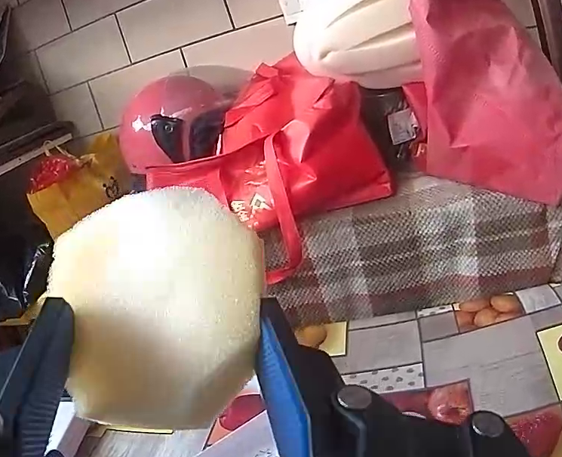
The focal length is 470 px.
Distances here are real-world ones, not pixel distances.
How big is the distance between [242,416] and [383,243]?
1.123ft

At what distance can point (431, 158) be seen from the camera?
2.373ft

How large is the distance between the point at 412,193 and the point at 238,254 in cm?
65.9

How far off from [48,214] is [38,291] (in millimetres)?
216

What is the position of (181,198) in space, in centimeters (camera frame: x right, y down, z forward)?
(-2.8, -0.9, 13.1)

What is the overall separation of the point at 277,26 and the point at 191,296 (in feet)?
3.09

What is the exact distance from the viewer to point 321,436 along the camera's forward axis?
0.08 metres

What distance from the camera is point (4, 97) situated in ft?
3.14

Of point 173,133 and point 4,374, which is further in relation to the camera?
point 173,133

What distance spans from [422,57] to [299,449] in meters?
0.64

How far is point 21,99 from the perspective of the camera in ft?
3.30

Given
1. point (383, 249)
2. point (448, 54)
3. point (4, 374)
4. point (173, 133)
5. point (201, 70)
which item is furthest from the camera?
point (201, 70)

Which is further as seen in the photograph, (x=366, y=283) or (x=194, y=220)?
(x=366, y=283)

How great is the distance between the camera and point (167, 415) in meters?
0.11

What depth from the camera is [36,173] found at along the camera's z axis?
0.89m

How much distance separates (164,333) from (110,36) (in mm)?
1086

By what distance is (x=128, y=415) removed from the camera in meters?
0.11

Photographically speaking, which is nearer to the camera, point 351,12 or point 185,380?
point 185,380

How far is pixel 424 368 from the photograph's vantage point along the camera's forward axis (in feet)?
1.83

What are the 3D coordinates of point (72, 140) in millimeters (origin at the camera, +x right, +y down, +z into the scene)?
(-546, -233, 1128)

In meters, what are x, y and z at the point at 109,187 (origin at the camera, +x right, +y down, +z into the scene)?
(-0.379, -0.089, 0.978)

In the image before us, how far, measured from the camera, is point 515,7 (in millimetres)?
767

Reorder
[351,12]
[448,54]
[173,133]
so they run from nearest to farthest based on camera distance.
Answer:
[448,54] → [351,12] → [173,133]
